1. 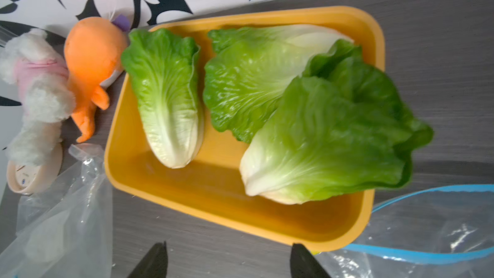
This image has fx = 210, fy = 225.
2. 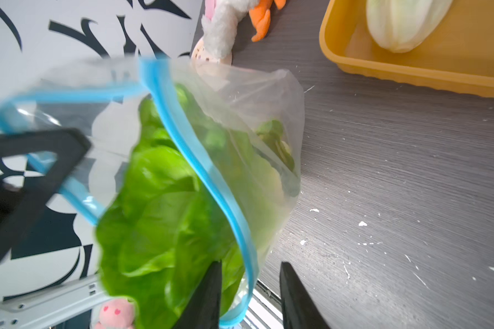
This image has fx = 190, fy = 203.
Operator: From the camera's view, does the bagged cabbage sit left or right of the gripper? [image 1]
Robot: left
